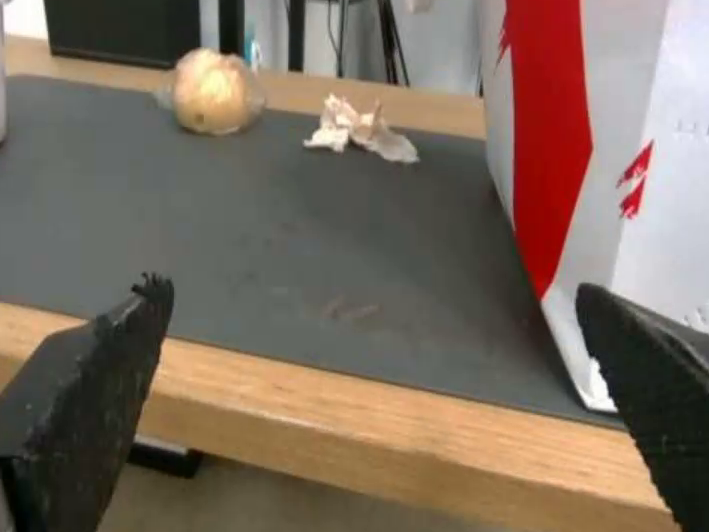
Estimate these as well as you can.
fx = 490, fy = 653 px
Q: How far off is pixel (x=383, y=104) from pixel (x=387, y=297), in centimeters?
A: 44.2 cm
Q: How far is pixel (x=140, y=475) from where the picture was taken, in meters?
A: 1.160 m
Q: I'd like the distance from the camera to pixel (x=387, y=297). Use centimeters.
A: 28.0 cm
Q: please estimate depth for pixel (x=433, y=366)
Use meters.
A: 0.237 m
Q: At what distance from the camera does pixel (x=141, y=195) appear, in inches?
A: 14.1 in
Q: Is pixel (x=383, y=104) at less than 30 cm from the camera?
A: no
